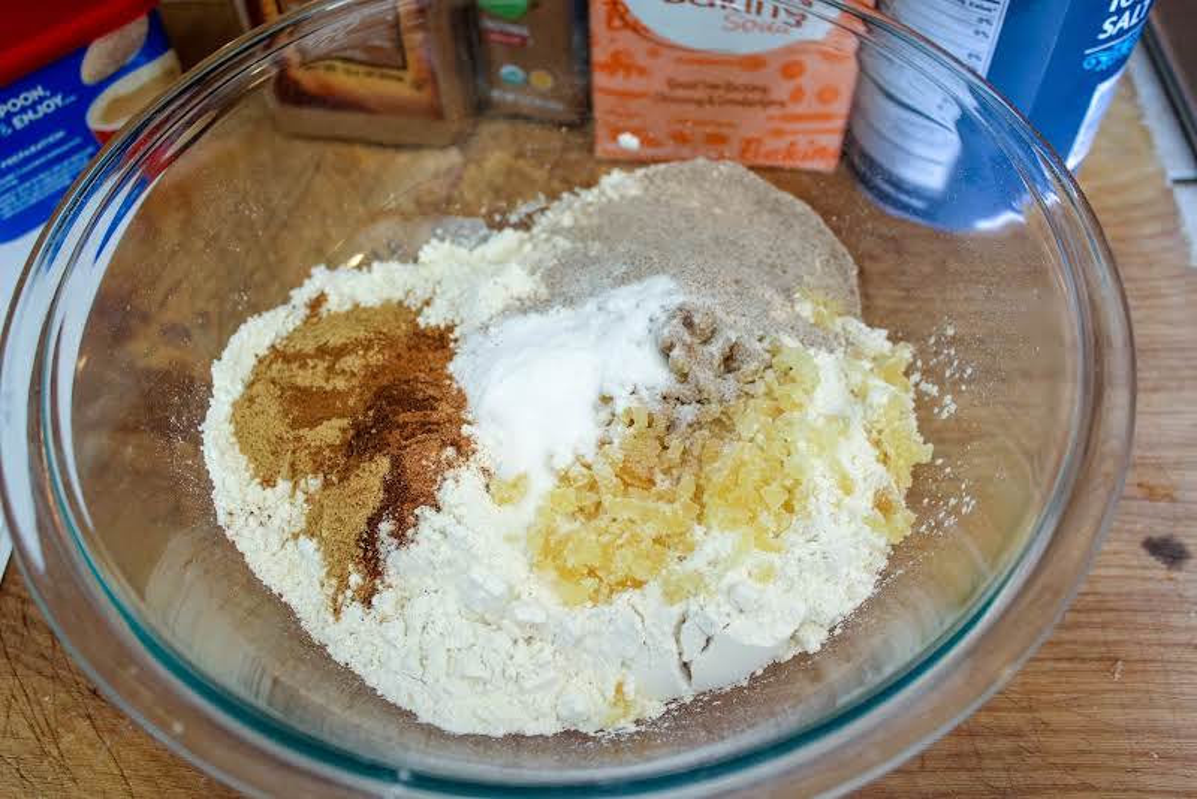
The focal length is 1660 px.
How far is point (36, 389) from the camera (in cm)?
45.8
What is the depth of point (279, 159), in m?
0.56
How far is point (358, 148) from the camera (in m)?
0.58
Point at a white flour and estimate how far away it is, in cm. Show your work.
Position in the image: (478, 551)
Opposite edges: (208, 461), (837, 623)
Apparent size = √((837 − 208)² + (623 − 461)²) = 650 px
Real size ≈ 18.0 cm
Depth = focal length × real size / apparent size = 1660 × 18.0 / 650 = 46.0 cm
